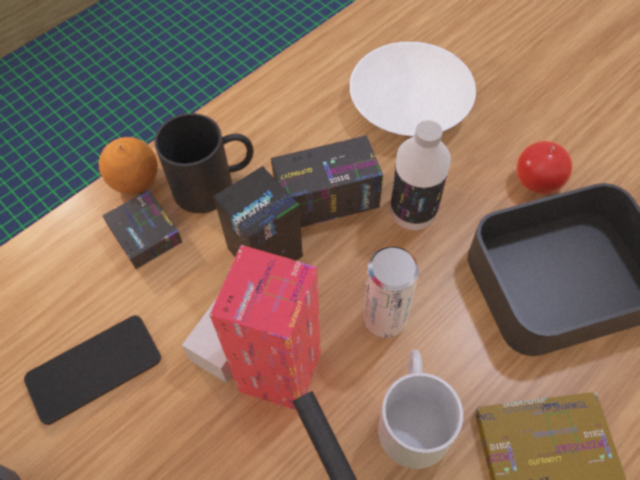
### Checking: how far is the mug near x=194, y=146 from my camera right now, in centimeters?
~89.3 cm

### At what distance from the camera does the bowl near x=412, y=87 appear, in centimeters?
~99.2 cm

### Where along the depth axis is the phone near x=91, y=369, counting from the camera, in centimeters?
~77.4 cm

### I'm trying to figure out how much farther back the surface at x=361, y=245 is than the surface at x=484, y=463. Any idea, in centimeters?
~14.0 cm

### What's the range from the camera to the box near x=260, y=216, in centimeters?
~74.1 cm

